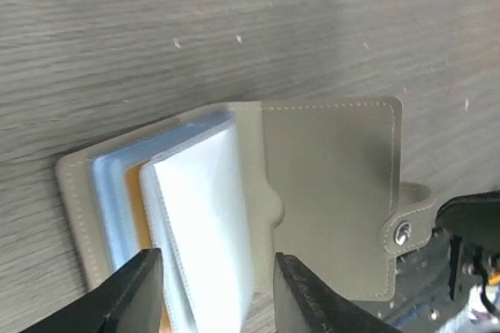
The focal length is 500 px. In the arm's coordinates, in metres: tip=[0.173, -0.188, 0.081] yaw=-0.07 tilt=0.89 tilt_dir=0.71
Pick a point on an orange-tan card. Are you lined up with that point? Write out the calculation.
Orange-tan card: pixel (133, 196)
Where the gripper would land if it went straight down: (116, 215)
Gap right in the picture ≈ 0.006 m
Gap up in the picture ≈ 0.007 m
Picture right, in the arm's axes = (cos(yaw), sin(yaw)) = (cos(-0.07), sin(-0.07)) = (0.998, -0.070)
Picture up, in the arm's axes = (-sin(yaw), cos(yaw)) = (0.070, 0.998)
Move = gap right × picture right + gap up × picture up = 0.006 × (0.998, -0.070) + 0.007 × (0.070, 0.998) = (0.006, 0.007) m
Target = tip + move = (0.173, -0.188) + (0.006, 0.007) = (0.179, -0.181) m
Length of the move = √(0.006² + 0.007²) = 0.009 m
Lined up (within 0.02 m)? 0.009 < 0.02, so yes
